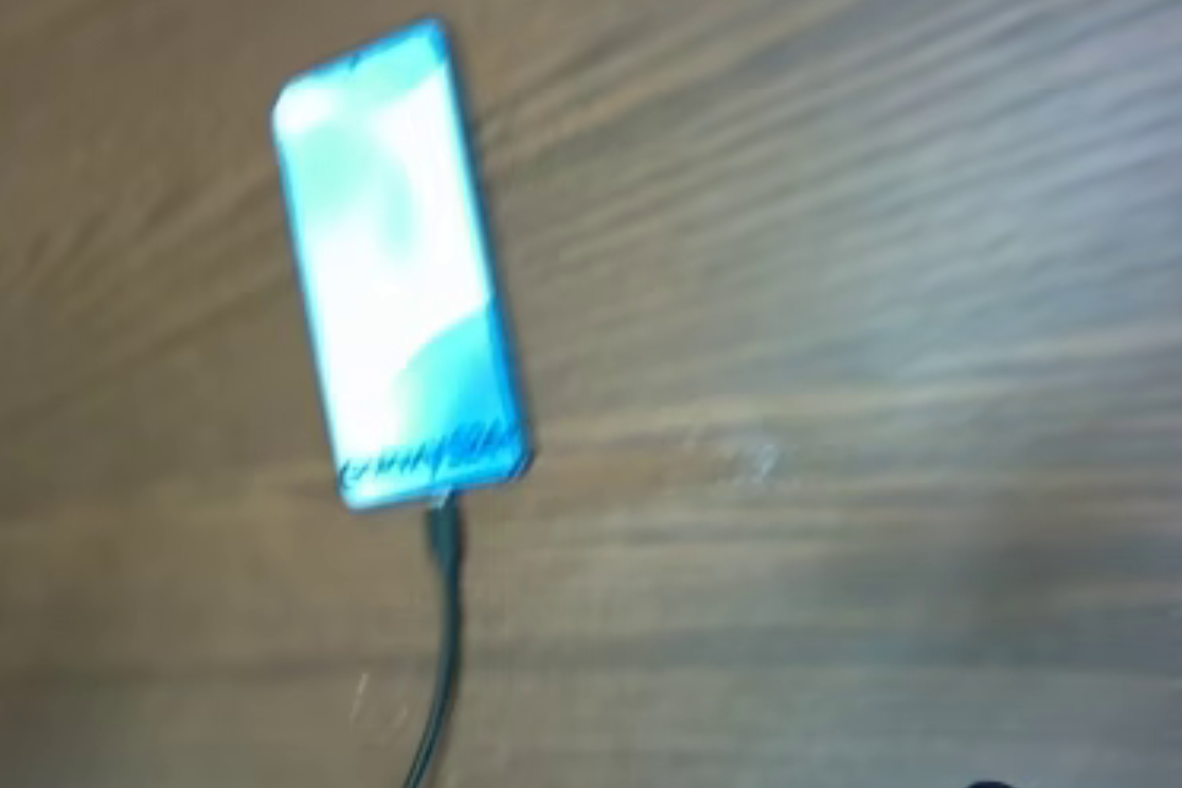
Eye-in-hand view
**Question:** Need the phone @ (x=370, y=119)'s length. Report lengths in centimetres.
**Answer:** 15.7 cm

